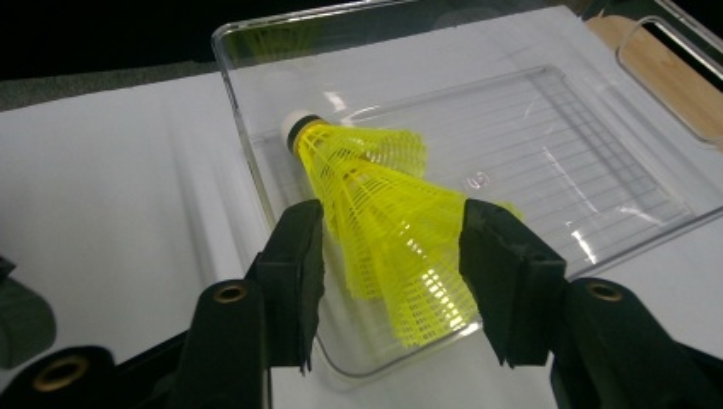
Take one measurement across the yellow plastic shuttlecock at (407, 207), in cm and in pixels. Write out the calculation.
True span: about 4.5 cm
Edge pixels: (337, 238), (447, 190)
Span in the image = sqrt((447 - 337)^2 + (238 - 190)^2) = 120 px
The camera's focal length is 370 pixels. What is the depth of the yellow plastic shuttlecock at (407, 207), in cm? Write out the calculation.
Depth = focal length * true span / span in the image = 370 * 4.5 / 120 = 13.9 cm
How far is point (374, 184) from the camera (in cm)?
14.3
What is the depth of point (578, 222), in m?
0.23
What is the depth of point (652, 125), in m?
0.28
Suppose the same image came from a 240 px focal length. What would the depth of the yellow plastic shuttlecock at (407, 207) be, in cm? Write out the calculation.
Depth = focal length * true span / span in the image = 240 * 4.5 / 120 = 9.0 cm
